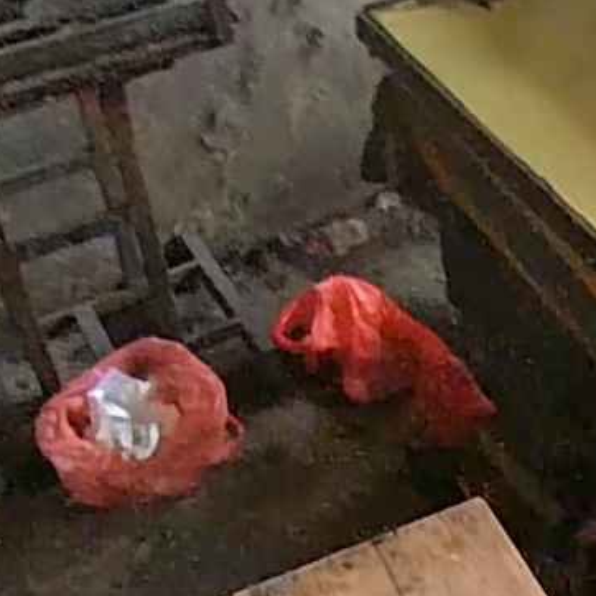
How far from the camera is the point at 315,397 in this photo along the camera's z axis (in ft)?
5.923

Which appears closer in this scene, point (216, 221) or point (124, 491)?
point (124, 491)

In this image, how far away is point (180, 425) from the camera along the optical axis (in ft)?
5.472

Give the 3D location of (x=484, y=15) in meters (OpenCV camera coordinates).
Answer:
(0.236, -0.355, 1.280)

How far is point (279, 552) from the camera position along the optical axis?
168.2 centimetres

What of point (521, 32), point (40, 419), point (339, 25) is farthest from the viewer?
point (339, 25)

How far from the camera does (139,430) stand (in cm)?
166.3

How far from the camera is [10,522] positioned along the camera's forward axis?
1.592 m

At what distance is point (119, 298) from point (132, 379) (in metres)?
0.294

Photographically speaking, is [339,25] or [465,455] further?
[339,25]

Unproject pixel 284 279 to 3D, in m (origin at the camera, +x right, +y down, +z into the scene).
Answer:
(-0.028, -0.039, 2.125)

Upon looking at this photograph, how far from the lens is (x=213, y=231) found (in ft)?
6.857

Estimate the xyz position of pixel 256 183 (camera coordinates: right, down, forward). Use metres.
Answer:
(-0.084, -0.232, 2.086)

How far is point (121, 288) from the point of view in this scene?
196.6 centimetres

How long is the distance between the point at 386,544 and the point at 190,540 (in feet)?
3.476

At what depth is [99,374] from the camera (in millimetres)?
1708

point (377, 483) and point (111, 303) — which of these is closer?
point (377, 483)

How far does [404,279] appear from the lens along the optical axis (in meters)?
2.078

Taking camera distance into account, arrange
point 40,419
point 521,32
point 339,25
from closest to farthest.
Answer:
point 521,32, point 40,419, point 339,25

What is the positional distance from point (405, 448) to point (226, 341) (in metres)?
0.363

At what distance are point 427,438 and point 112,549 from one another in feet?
1.804

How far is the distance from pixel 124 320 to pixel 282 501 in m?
0.525

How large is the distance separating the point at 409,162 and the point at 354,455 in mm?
603
